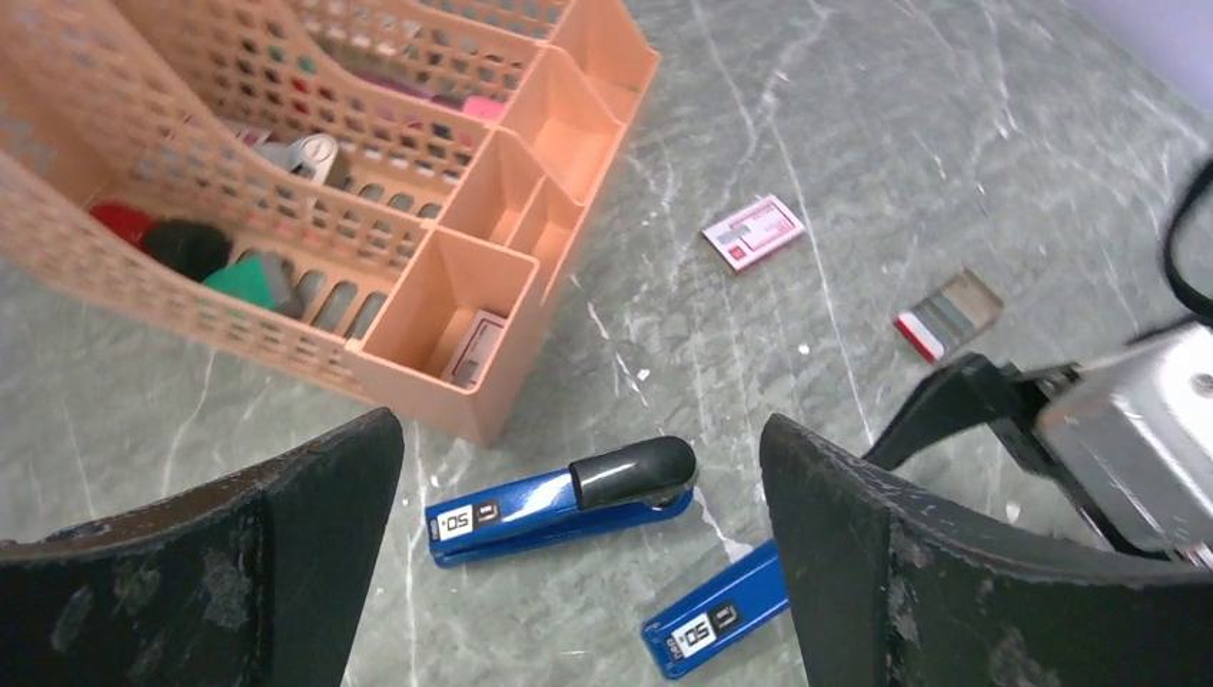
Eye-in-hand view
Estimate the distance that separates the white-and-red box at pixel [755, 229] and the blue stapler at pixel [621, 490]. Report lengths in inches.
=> 9.2 inches
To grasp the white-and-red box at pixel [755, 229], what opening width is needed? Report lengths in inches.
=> 1.5 inches
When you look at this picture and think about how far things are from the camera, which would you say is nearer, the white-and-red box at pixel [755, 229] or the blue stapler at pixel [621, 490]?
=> The blue stapler
